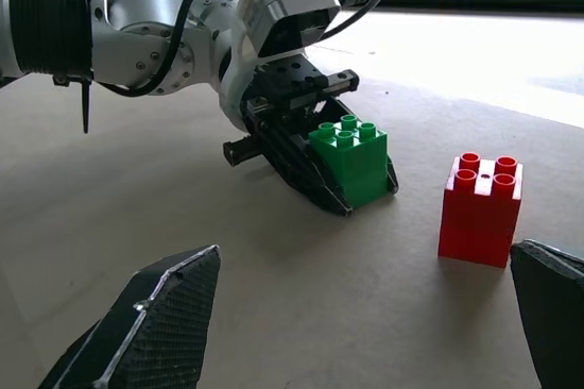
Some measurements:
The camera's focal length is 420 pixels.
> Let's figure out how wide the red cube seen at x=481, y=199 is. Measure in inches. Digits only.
1.2
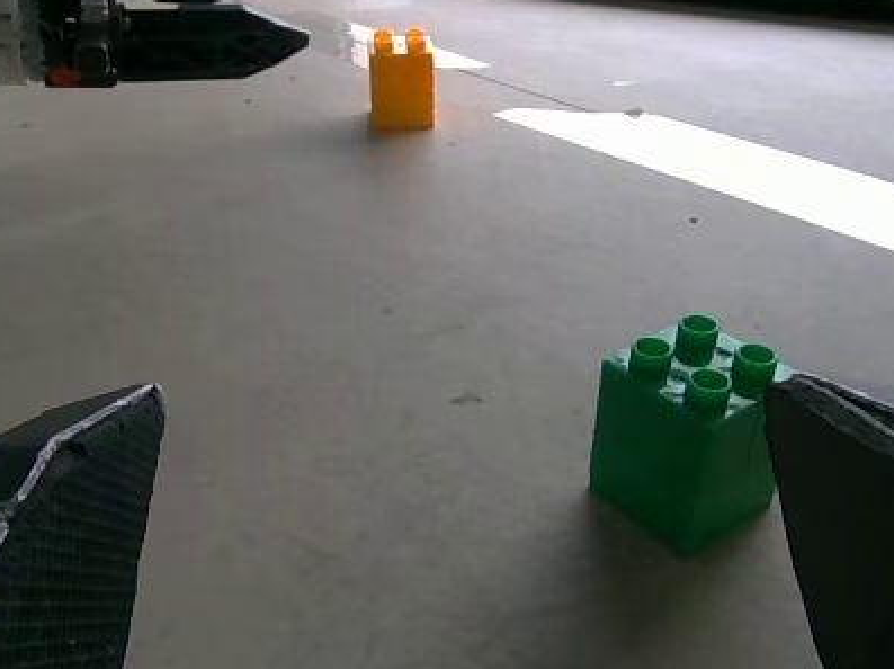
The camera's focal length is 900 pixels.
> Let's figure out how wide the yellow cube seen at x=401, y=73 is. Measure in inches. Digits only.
1.2
